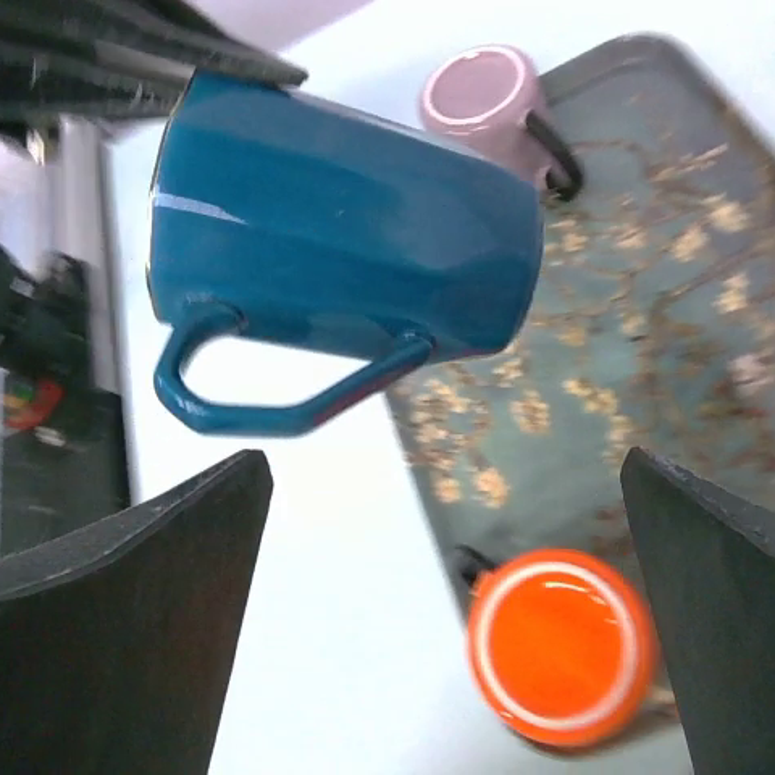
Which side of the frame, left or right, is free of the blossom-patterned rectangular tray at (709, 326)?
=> Left
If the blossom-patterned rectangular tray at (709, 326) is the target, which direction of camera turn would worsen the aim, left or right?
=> Left
